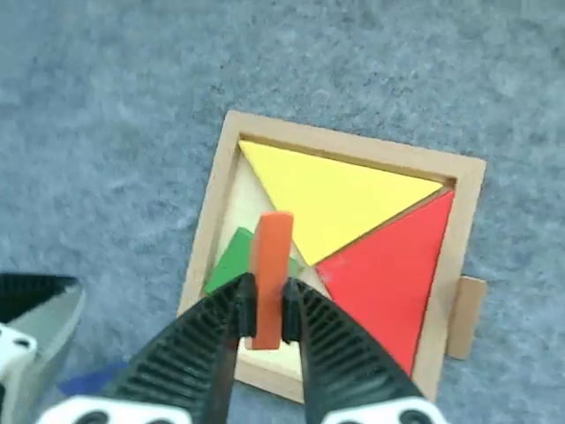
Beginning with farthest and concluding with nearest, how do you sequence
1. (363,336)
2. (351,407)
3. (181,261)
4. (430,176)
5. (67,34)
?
(67,34) > (181,261) > (430,176) > (363,336) > (351,407)

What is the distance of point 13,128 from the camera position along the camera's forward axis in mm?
237

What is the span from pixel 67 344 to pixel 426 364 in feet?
0.472

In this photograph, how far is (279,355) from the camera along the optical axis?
0.186m

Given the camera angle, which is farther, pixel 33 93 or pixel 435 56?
pixel 33 93

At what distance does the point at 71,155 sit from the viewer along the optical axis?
0.225 meters

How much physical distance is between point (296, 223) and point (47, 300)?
0.371 ft

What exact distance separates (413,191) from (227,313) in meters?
0.100

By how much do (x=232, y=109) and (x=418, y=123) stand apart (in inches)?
3.59

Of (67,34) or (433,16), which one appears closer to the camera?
(433,16)

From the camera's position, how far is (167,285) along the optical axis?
8.07 inches

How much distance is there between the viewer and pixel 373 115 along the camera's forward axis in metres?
0.186

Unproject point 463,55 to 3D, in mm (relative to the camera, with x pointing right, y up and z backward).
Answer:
(76, 70, -179)

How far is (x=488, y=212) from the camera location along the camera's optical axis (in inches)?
6.69

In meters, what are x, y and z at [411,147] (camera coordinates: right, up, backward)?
(0.052, 0.028, -0.173)

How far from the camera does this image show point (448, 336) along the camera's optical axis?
162mm

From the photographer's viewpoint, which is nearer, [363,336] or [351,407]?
[351,407]

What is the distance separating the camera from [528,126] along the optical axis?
0.556 ft

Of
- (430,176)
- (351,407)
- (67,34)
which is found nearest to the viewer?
(351,407)

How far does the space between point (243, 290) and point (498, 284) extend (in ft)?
0.368

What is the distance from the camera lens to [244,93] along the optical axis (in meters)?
0.202

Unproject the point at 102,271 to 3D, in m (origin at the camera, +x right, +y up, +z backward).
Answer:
(-0.102, -0.032, -0.215)

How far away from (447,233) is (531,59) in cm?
8.4
